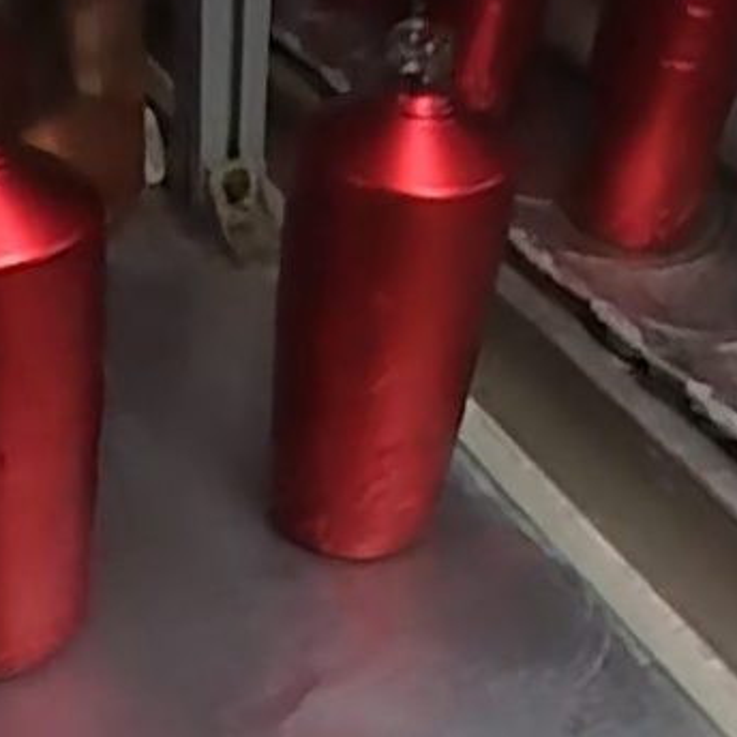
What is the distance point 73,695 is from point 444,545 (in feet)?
0.591

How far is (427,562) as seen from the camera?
548 millimetres

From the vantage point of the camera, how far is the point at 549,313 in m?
0.685

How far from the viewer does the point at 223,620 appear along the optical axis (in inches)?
19.78

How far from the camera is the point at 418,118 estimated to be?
1.545 ft

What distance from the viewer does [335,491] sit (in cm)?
52.0

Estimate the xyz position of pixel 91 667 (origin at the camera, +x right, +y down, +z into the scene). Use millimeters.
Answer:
(-105, 113, 472)

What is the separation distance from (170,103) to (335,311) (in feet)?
1.540

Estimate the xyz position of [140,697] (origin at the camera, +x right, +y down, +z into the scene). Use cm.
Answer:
(-8.4, 12.1, 45.7)

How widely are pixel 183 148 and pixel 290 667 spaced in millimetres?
445

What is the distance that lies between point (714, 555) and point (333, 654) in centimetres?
18.4

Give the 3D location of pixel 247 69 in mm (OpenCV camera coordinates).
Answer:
(-74, -182, 790)

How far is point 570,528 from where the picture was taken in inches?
24.76

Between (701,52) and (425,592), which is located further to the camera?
(701,52)

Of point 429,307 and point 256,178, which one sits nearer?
point 429,307

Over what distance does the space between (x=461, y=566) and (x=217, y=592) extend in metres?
0.108

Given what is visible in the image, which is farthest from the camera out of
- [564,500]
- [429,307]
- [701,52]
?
[701,52]

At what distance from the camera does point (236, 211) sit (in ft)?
2.552

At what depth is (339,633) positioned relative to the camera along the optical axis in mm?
503

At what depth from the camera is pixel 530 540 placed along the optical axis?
1.901 ft

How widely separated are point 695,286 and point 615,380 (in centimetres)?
13.3

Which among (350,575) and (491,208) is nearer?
(491,208)

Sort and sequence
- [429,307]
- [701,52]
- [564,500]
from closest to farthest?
[429,307], [564,500], [701,52]
